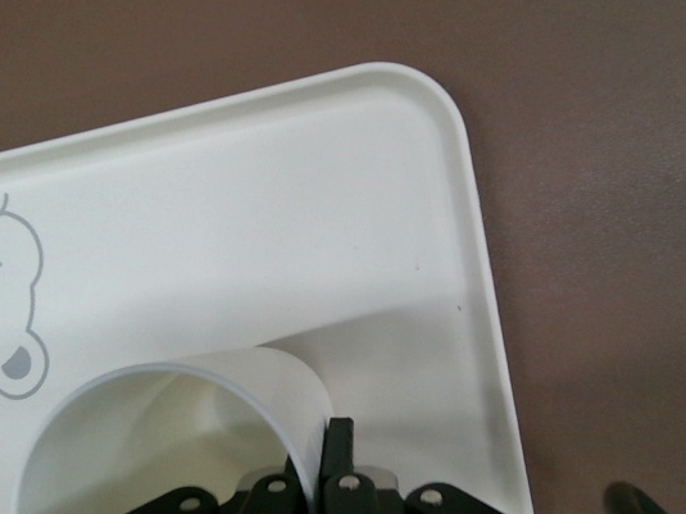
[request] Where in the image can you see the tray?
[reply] <266, 185>
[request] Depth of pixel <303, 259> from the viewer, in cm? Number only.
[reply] 19.6
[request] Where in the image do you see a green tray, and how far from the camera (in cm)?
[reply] not in the image
